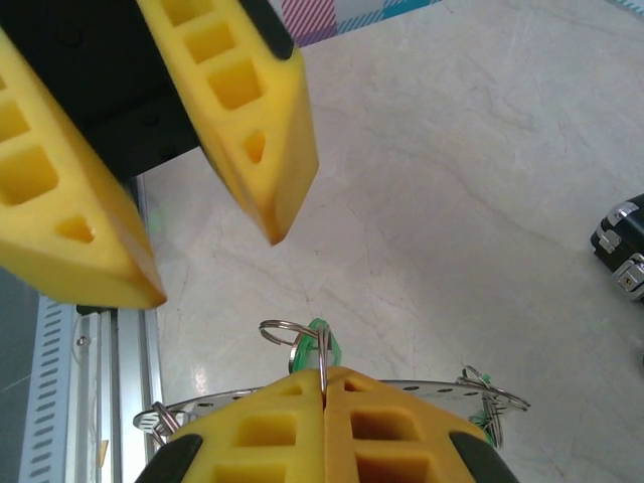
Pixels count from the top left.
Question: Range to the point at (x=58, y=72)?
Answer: 4.2 in

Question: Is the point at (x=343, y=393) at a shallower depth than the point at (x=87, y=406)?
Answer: Yes

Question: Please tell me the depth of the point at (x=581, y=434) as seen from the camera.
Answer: 11.3 in

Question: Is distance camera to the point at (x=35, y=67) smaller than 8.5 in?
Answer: Yes

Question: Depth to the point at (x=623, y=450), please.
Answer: 11.0 in

